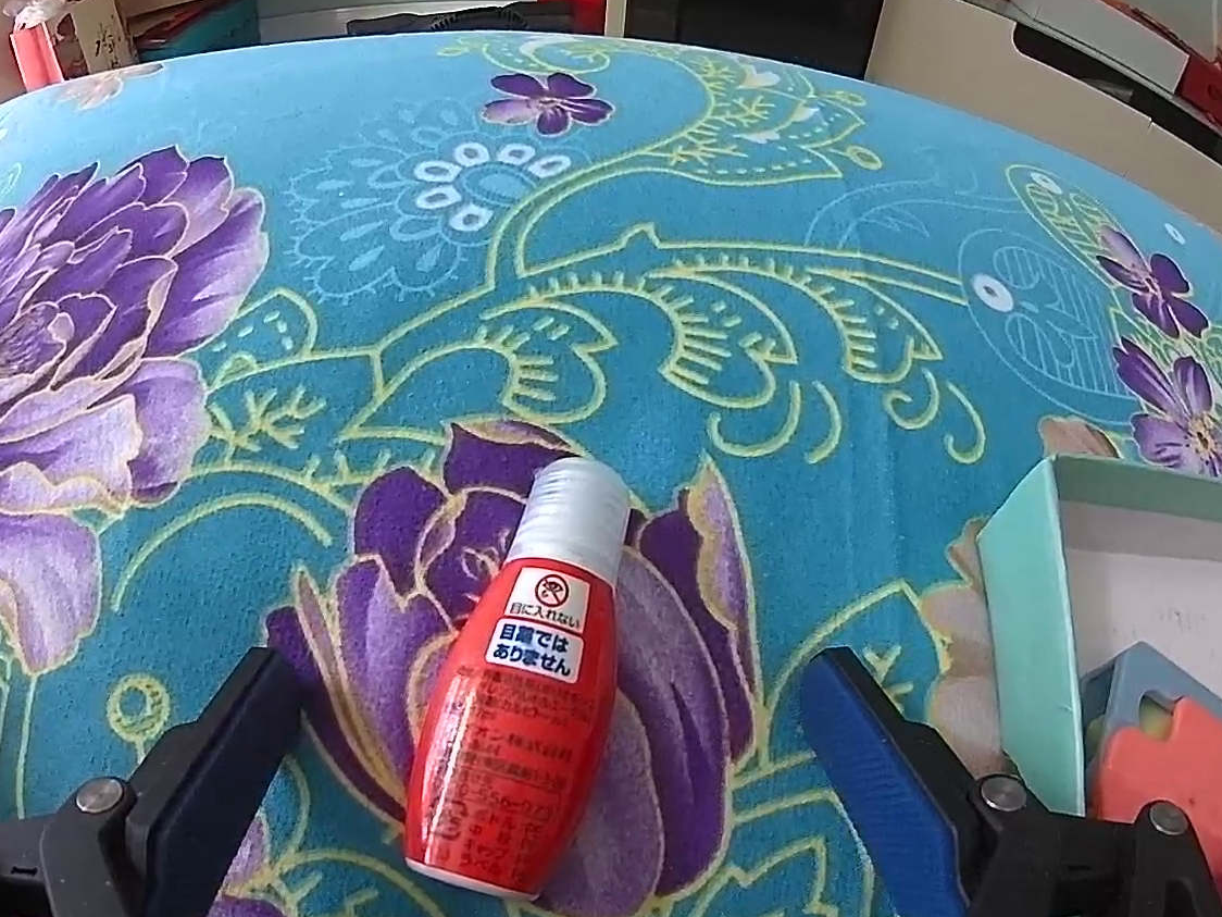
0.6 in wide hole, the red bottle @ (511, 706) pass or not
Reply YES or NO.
NO
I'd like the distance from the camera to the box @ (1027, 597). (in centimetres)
9.8 cm, roughly.
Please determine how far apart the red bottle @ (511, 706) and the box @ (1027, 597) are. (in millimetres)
Estimated: 95 mm.
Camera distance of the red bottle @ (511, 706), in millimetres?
About 93 mm from the camera.
